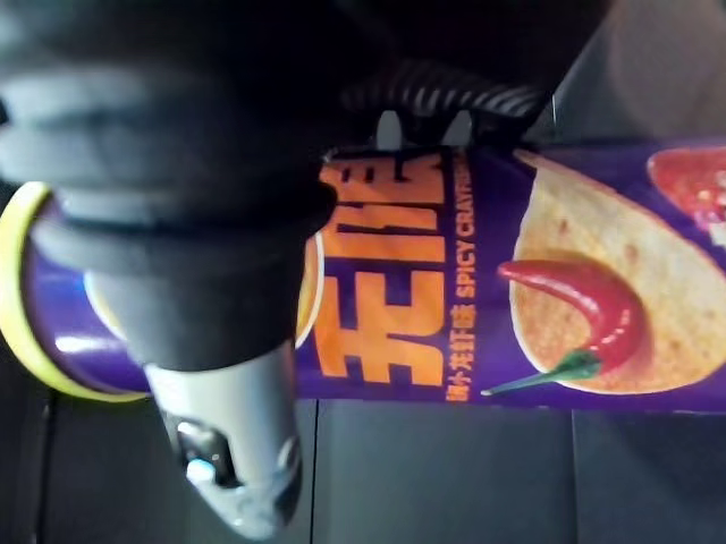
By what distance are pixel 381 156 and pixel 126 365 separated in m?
0.10

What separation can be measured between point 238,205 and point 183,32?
0.76 inches

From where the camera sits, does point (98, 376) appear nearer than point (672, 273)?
No

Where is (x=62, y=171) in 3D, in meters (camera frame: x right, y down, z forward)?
(-0.039, -0.015, 0.045)

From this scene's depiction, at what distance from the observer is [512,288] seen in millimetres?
84

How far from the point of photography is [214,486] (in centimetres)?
7.3

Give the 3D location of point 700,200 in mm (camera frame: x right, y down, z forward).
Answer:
(81, -20, 79)

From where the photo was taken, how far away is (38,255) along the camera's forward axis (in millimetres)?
95

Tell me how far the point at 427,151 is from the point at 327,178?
0.03 metres

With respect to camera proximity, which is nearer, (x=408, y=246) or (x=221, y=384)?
(x=221, y=384)

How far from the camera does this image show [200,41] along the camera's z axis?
0.04 metres

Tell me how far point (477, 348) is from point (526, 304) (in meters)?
0.02

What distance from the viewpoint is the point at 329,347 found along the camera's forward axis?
0.292ft

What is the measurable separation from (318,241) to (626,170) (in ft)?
0.26

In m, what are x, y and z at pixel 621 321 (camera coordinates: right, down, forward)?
(0.064, 0.009, 0.082)

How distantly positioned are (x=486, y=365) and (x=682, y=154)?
0.07 m

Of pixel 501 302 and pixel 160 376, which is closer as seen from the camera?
pixel 160 376

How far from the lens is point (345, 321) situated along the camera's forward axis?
0.288 feet

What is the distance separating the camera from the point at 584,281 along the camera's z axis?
0.08 metres

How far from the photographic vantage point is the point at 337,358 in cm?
8.9

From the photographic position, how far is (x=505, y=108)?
80 mm
